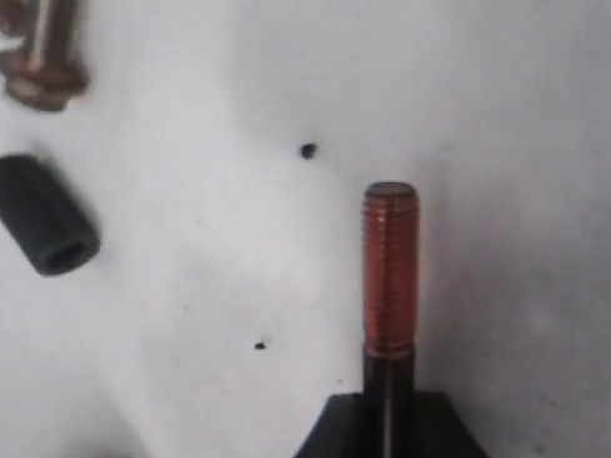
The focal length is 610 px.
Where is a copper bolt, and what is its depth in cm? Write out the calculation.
Location: (392, 202)
Opposite edges: (391, 182), (391, 357)
Span in pixels = 357 - 182 = 175 px
True span ≈ 3.0 cm
Distance = focal length * true span / span in pixels = 610 * 3.0 / 175 = 10.5 cm
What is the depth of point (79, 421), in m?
0.228
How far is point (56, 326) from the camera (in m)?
0.213
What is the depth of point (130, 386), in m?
0.199
